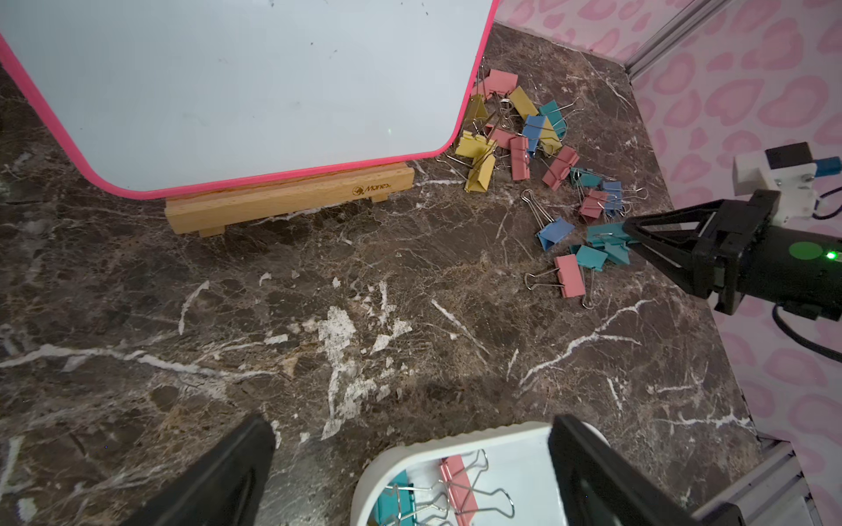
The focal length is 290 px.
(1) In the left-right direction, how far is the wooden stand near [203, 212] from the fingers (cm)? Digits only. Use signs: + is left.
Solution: 14.2
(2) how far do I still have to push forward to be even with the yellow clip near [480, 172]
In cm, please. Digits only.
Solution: 29.8
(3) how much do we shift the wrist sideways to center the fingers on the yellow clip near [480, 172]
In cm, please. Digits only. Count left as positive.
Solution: -8.3
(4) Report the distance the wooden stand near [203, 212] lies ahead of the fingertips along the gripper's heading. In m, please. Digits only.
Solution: 0.132
